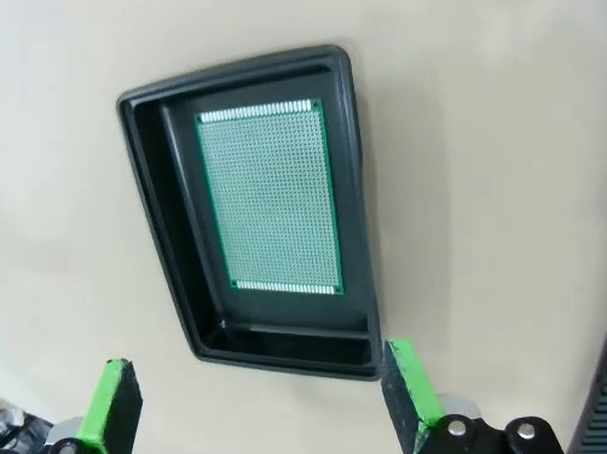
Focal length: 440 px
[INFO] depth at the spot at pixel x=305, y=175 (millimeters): 247
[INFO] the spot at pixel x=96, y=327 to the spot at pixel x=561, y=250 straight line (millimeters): 390
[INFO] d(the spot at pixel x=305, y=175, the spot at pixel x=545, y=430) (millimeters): 187
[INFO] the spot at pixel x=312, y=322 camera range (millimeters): 287
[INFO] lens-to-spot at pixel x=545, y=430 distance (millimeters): 87
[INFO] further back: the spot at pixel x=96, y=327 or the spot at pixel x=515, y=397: spot at pixel x=96, y=327
